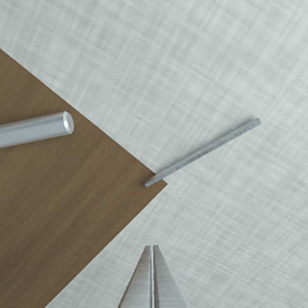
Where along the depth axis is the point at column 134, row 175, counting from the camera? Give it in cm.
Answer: ~17.5 cm
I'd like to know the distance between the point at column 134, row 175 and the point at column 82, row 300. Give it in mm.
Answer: ~111 mm
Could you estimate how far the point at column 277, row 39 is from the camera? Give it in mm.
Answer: ~150 mm
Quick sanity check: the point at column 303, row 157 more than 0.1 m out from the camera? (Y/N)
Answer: Y
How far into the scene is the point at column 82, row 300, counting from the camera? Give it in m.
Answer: ~0.211 m
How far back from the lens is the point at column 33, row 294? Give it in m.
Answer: ~0.209 m
